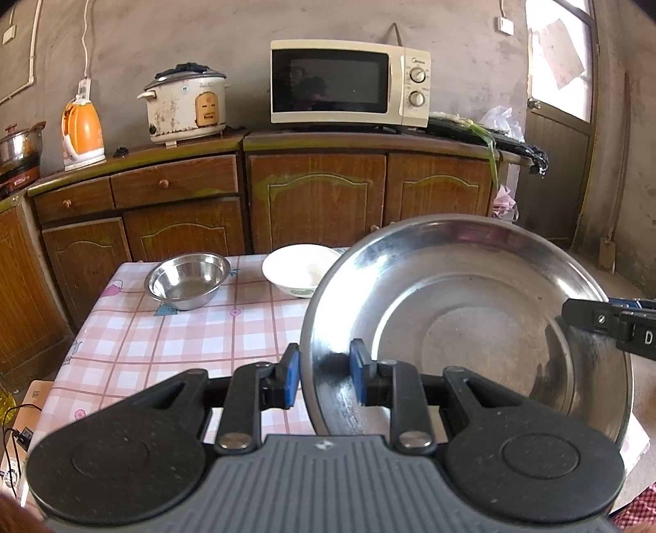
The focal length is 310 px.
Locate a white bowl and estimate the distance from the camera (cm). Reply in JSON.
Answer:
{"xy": [299, 271], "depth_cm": 61.3}

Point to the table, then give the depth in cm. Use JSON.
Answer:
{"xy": [164, 340], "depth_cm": 45.1}

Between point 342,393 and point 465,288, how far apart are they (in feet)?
0.372

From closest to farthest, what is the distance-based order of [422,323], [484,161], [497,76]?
[422,323], [484,161], [497,76]

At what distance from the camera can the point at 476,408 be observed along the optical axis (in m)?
0.067

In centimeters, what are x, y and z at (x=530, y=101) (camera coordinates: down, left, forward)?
(-99.9, -113.4, 120.1)

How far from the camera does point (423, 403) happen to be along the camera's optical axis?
7.6 centimetres

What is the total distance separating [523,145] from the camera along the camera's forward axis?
86.7 cm

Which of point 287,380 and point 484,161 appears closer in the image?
point 287,380

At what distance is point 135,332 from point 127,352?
0.051m

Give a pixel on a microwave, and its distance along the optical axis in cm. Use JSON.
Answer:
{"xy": [349, 82], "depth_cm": 72.9}

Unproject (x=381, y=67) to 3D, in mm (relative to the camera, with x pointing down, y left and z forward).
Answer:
(-606, -154, 706)

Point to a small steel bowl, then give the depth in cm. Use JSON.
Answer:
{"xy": [187, 281], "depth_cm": 57.6}

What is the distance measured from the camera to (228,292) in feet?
1.885

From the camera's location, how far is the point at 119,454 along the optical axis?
0.047 m

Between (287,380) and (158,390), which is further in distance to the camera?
(287,380)

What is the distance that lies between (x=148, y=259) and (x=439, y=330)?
90.9 centimetres

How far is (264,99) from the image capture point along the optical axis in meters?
1.065

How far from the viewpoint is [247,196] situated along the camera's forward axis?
805mm

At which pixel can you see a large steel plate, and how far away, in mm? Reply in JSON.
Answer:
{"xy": [472, 328], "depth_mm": 180}

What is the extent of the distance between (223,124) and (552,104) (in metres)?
1.854

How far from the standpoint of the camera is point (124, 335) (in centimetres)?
44.8
